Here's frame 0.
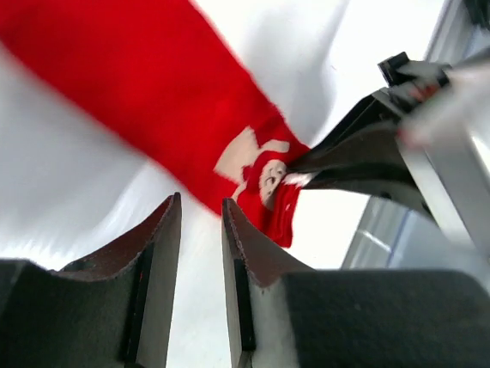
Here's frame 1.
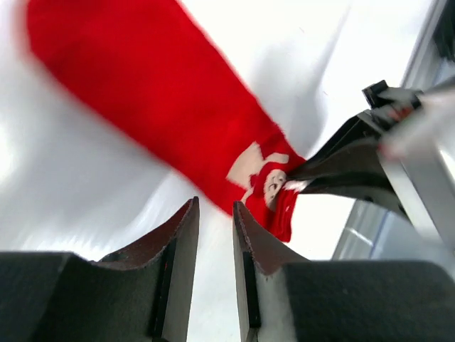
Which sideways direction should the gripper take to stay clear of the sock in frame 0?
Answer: right
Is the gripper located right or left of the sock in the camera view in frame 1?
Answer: right
